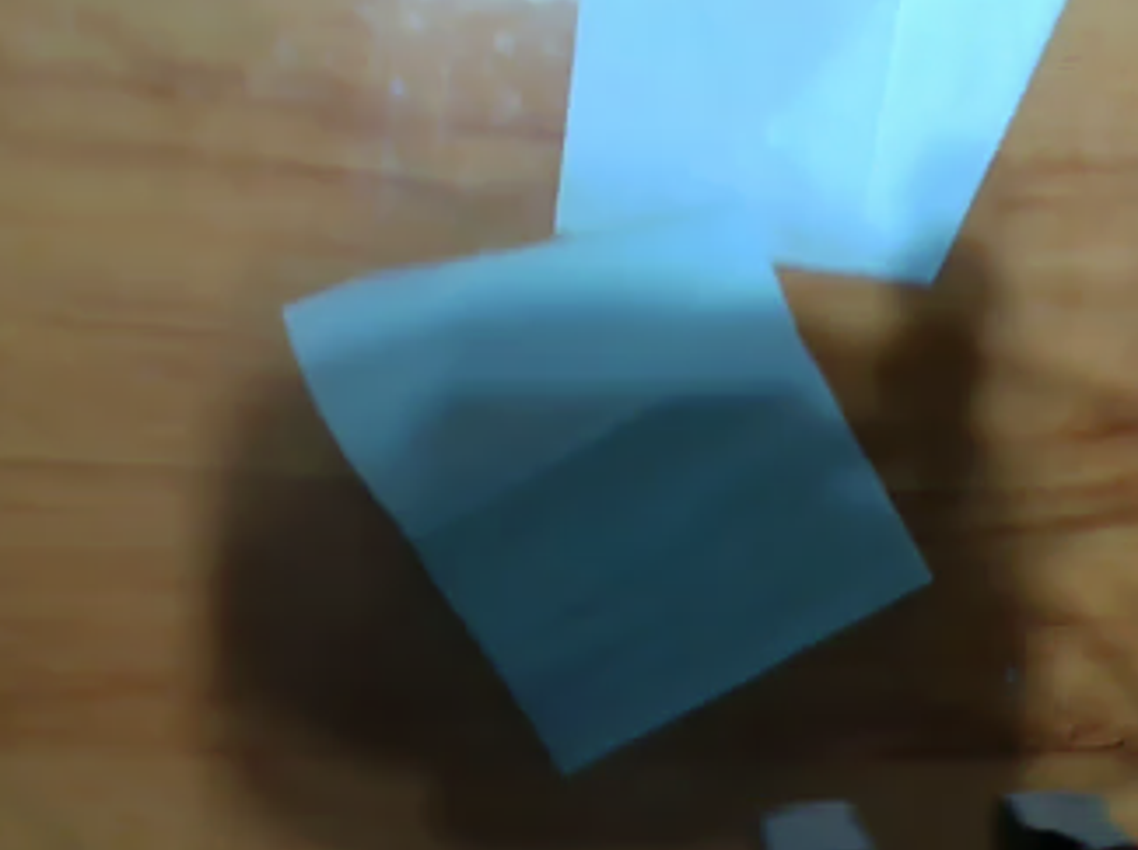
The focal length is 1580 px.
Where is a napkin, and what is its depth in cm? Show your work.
Pixel: (576, 400)
Edge pixels: (508, 252), (720, 689)
Apparent size = √((720 - 508)² + (689 - 252)²) = 486 px
Physical size ≈ 13.2 cm
Depth = focal length × physical size / apparent size = 1580 × 13.2 / 486 = 42.9 cm
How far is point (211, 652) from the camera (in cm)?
42.3
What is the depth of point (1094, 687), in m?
0.447
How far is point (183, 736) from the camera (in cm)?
42.9
